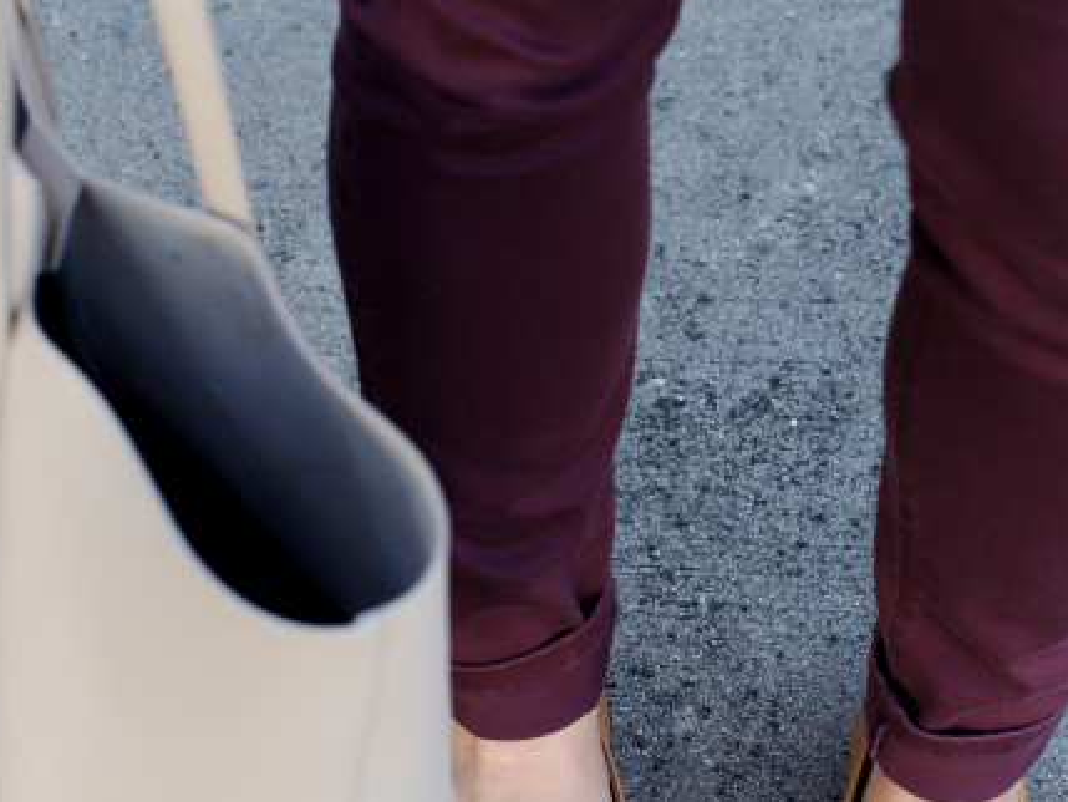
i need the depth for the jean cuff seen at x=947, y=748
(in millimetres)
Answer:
1056
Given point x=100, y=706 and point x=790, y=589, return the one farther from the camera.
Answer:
point x=790, y=589
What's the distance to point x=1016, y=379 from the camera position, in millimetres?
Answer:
901
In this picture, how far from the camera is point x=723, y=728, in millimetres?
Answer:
1229
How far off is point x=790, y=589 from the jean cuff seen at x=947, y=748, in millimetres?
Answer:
233
